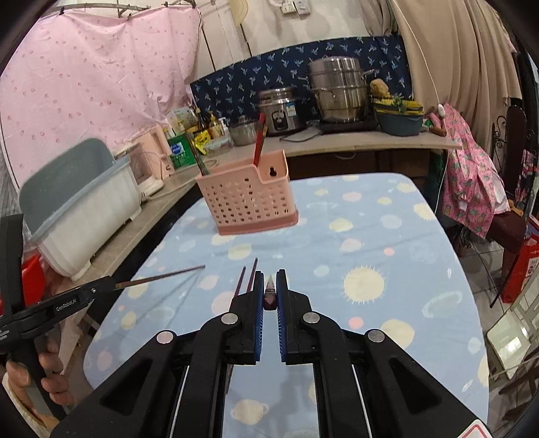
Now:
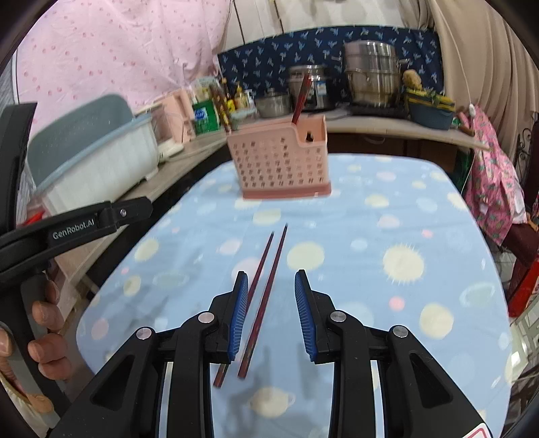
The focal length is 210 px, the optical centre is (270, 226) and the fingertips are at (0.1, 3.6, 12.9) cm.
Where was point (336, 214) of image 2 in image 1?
[301, 243]
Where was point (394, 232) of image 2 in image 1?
[356, 255]
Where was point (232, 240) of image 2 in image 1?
[211, 275]
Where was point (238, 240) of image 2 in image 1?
[215, 275]
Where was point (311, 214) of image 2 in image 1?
[278, 246]
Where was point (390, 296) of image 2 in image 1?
[349, 316]
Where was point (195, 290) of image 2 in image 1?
[182, 322]
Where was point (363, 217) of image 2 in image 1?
[327, 243]
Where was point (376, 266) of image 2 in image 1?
[337, 290]
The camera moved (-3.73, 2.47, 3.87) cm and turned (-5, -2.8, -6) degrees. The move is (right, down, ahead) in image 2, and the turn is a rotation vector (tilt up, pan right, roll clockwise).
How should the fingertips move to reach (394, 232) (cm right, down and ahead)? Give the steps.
In image 1: (356, 255)
Lens distortion: too large to triangulate
Depth by eye ≈ 27.8 cm
Right of the camera ≈ 18.7 cm
Down from the camera ≈ 1.0 cm
From the fingertips = (right, down, depth) - fingertips = (18.7, 1.0, 27.8) - (0.1, 3.6, 12.9) = (18.6, -2.6, 14.9) cm
Would closing now pinch that exact spot? no
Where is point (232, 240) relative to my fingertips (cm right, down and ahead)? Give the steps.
In image 1: (211, 275)
Lens distortion: too large to triangulate
Depth by eye ≈ 34.5 cm
Right of the camera = (x - centre x) * depth / focal length = (232 - 270) * 34.5 / 210 = -6.2 cm
Down from the camera = (y - centre y) * depth / focal length = (240 - 226) * 34.5 / 210 = 2.3 cm
From the fingertips = (right, down, depth) - fingertips = (-6.2, 2.3, 34.5) - (0.1, 3.6, 12.9) = (-6.3, -1.3, 21.6) cm
Would closing now pinch that exact spot? no
